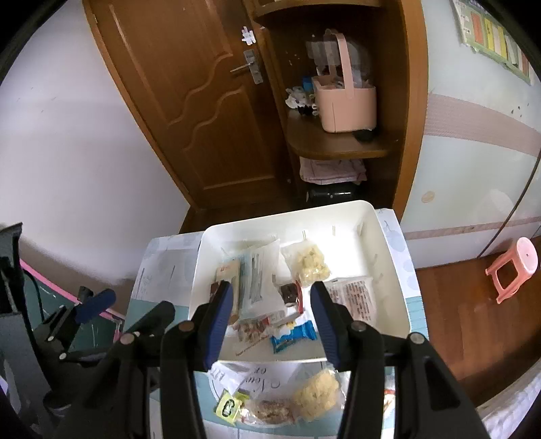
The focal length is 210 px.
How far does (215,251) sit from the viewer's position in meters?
0.400

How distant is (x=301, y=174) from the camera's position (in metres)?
0.850

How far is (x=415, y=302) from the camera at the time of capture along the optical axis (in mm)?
278

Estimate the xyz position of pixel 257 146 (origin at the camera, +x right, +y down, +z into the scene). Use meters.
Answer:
(-0.078, -0.499, 1.132)

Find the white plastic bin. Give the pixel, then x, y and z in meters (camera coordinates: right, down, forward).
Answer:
[388, 270], at (0.173, 0.056, 0.267)

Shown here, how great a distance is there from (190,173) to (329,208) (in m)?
1.230

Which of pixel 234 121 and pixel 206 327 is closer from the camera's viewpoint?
pixel 206 327

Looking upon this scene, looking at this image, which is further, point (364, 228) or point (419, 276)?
point (419, 276)

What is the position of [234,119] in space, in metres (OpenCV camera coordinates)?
(-0.197, -0.613, 0.993)

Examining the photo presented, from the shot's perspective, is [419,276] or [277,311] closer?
[277,311]

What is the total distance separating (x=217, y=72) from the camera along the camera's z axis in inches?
30.04

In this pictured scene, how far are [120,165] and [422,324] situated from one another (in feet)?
4.472

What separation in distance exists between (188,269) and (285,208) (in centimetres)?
102.0

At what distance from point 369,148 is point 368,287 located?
1.291 ft

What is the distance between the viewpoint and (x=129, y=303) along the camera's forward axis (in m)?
0.424

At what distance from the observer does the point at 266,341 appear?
300 millimetres

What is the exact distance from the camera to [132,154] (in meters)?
0.959

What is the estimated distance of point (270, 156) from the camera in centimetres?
118.1
